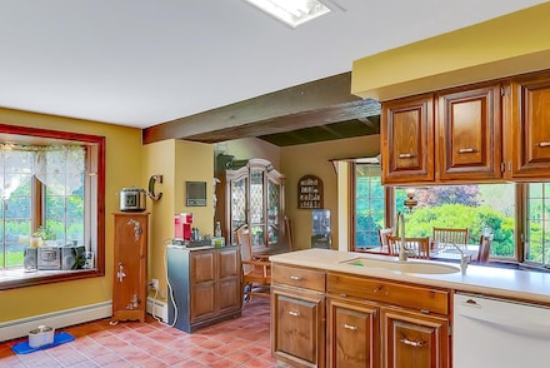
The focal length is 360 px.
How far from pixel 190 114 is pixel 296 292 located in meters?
2.19

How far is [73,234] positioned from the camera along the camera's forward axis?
4.22m

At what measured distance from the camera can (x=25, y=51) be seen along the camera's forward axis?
2.25 m

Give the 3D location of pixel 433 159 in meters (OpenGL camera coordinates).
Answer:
(1.01, 0.15, -2.33)

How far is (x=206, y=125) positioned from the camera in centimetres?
371

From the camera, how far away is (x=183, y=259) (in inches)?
148

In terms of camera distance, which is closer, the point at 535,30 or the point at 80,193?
the point at 535,30

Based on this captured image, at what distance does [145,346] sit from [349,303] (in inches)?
82.0

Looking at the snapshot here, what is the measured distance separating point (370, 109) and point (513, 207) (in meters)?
2.76

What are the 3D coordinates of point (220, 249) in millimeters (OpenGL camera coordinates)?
(-615, -748, -4012)

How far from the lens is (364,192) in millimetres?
5681

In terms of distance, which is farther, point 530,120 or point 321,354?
point 321,354

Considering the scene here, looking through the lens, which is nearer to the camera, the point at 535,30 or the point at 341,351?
the point at 535,30

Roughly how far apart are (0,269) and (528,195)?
19.8 ft

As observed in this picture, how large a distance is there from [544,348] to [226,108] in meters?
2.95

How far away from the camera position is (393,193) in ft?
17.7

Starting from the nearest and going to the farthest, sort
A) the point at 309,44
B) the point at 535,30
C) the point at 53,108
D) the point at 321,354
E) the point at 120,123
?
the point at 535,30 → the point at 309,44 → the point at 321,354 → the point at 53,108 → the point at 120,123

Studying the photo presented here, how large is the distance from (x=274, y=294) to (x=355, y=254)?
31.5 inches

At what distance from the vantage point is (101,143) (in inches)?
163

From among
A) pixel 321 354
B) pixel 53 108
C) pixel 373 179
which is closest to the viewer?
pixel 321 354

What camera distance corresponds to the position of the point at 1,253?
3.84 metres

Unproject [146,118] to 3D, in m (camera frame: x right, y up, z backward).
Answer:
(-1.42, 0.72, -4.00)

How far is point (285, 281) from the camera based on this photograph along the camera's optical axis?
2826 millimetres
